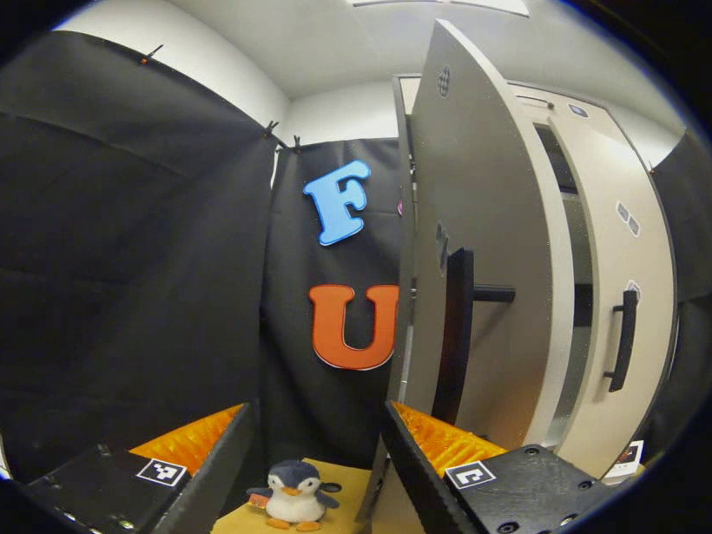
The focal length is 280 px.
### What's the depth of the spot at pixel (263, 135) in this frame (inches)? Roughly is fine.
36

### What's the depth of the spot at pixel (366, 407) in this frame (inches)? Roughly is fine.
31

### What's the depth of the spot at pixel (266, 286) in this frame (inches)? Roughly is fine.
35

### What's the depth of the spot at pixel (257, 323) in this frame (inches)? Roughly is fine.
33

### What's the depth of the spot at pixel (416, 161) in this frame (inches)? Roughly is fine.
15

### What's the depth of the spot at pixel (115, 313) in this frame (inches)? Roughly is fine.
17

